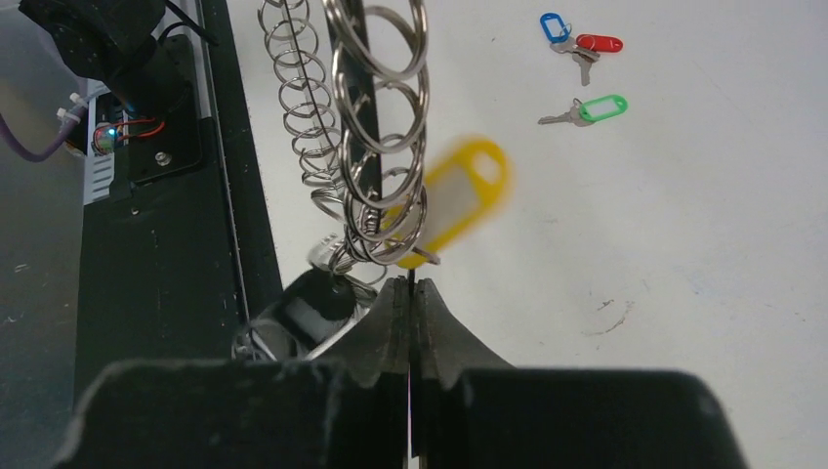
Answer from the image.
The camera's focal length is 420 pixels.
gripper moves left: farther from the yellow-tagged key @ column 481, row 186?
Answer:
Yes
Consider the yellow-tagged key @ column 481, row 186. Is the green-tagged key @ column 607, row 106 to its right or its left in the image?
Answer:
Right
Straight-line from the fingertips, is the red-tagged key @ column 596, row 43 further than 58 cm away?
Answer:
No
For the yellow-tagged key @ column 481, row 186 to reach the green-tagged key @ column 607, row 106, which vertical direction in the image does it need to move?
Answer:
Up
